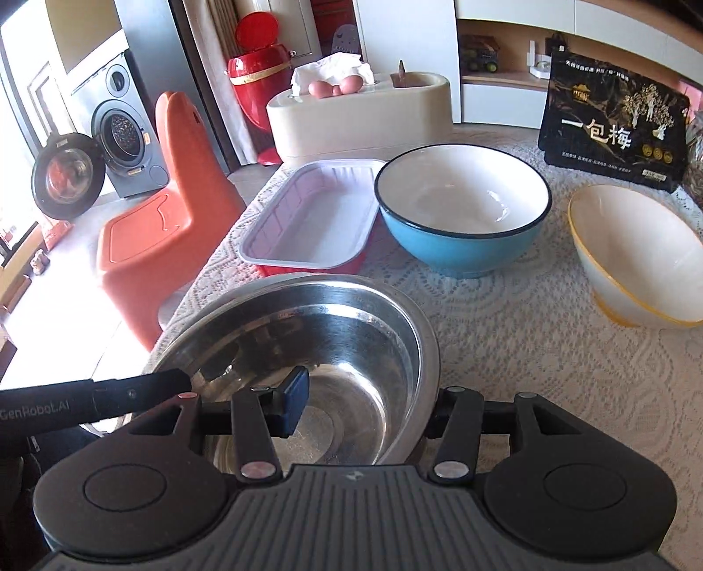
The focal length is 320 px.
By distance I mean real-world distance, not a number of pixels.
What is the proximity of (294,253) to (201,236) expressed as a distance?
0.40 meters

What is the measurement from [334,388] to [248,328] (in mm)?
54

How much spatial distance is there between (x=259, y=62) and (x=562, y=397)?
1354 millimetres

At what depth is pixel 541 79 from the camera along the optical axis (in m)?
1.20

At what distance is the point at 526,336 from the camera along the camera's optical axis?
0.723 ft

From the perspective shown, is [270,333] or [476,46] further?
[476,46]

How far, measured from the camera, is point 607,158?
1.046 feet

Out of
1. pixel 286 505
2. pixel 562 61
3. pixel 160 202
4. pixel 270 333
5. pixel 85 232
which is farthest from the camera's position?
pixel 85 232

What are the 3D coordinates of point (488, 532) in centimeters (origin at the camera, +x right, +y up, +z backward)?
(2.1, -3.6, -3.8)

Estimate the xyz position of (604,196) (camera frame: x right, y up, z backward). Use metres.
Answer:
(0.221, 0.091, -0.218)

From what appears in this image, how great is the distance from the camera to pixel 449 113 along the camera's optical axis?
1.202ft

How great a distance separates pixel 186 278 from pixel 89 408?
0.59 meters

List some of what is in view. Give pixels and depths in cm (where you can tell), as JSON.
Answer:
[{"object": "steel bowl", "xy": [334, 351], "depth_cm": 16.1}, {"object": "blue bowl", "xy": [461, 219], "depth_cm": 28.5}, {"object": "black package", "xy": [615, 131]}, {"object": "white liner", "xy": [312, 215], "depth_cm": 35.5}, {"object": "yellow-rimmed white bowl", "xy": [637, 259]}]

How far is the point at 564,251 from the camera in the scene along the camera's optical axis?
0.27 m

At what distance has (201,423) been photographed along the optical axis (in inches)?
3.18

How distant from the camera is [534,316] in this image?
23.0 cm

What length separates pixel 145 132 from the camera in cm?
128.3

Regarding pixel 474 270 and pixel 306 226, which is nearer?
pixel 474 270
